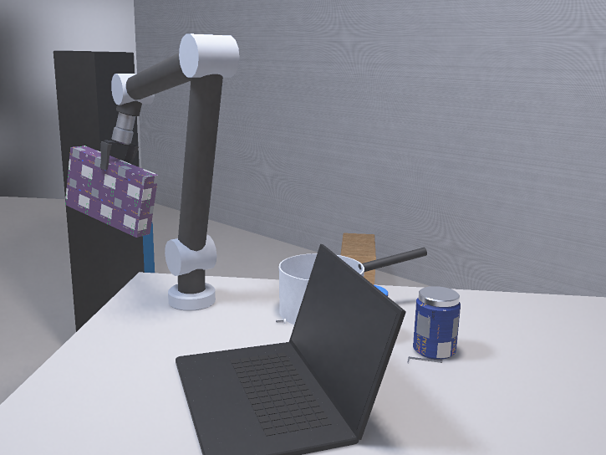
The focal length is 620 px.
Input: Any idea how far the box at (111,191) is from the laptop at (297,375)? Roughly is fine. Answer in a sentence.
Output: The straight-line distance between the box at (111,191) and the laptop at (297,375) is 3 feet.
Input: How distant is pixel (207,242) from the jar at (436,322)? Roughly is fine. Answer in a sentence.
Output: The straight-line distance between the jar at (436,322) and pixel (207,242) is 2 feet.
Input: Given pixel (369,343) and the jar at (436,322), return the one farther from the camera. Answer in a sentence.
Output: From the camera's viewpoint, the farther of pixel (369,343) and the jar at (436,322) is the jar at (436,322).
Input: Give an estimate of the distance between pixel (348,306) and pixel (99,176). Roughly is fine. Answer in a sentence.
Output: The vector from pixel (348,306) to pixel (99,176) has a length of 3 feet.
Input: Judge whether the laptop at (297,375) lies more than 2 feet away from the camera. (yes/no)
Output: yes
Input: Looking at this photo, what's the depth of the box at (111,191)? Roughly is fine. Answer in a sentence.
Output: Measured from the camera, the box at (111,191) is 6 feet away.
